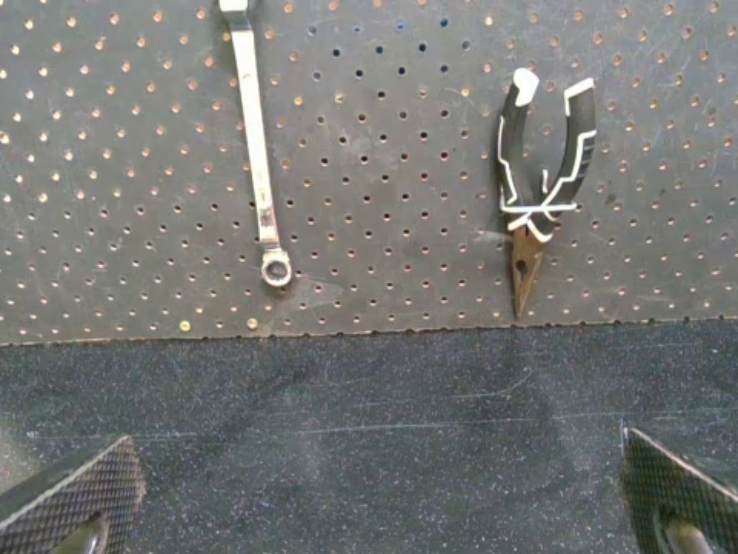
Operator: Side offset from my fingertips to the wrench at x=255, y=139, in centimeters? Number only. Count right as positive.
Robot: -8.5
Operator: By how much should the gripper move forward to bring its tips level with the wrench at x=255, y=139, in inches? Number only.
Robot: 9.4
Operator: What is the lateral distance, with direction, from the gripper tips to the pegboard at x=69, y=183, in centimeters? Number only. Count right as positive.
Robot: -21.8
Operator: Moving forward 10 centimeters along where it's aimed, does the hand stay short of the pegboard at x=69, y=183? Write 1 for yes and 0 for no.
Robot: 1
